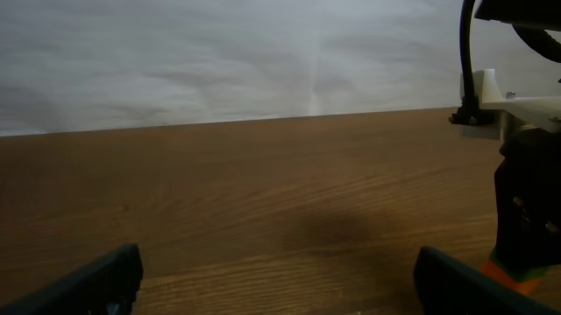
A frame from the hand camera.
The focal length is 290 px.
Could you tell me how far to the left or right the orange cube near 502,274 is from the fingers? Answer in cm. About 17.7 cm right.
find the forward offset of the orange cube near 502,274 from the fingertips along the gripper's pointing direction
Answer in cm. 10.1 cm more.
